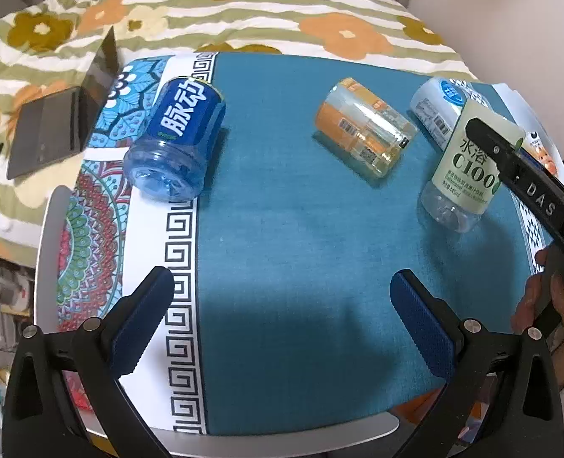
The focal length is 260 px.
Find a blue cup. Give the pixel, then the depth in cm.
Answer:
(178, 140), 15.7 cm

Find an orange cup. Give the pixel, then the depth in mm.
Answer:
[365, 126], 190 mm

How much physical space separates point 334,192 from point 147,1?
3.304 ft

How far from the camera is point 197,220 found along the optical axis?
0.665ft

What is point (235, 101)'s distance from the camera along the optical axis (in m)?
0.244

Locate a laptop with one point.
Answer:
(62, 123)

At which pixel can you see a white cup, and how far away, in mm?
[439, 109], 220 mm

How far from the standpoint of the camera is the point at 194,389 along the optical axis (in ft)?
0.527

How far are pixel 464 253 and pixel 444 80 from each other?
0.636 feet

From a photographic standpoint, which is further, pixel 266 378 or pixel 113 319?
pixel 266 378

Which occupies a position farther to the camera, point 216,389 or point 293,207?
point 293,207

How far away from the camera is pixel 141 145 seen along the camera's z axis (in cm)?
15.0

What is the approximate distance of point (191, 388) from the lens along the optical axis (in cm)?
16.1

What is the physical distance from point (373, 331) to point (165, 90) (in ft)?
0.831

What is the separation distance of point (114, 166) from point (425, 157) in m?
0.325

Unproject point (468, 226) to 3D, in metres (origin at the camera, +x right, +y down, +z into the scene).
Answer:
(0.162, 0.004, 0.185)

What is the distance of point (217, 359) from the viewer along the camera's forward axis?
17.2 centimetres

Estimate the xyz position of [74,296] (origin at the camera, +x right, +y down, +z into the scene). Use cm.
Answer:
(-17.1, 6.3, 16.0)

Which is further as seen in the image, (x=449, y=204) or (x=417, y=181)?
(x=417, y=181)

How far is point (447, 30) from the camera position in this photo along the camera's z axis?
744mm

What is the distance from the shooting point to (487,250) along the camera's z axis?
0.738 ft
